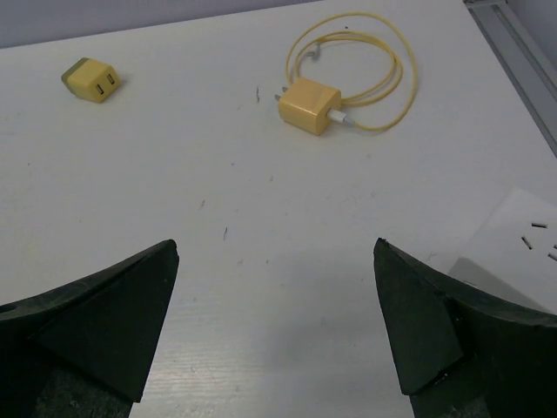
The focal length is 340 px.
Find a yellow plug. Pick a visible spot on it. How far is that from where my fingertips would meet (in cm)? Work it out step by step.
Where the fingertips would meet: pixel (273, 249), depth ~ 14.9 cm
Yellow plug: pixel (91, 78), depth ~ 36.6 cm
Forward = object depth - fingertip depth = 36.6 - 14.9 = 21.7 cm
Right of the fingertips ~ -20.4 cm
Down from the fingertips ~ -15.7 cm
Total distance = sqrt(forward**2 + right**2 + down**2) = sqrt(21.7**2 + (-20.4)**2 + (-15.7)**2) = 33.7 cm
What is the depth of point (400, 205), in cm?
26.6
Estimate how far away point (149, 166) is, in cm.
32.1
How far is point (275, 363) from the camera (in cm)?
21.7
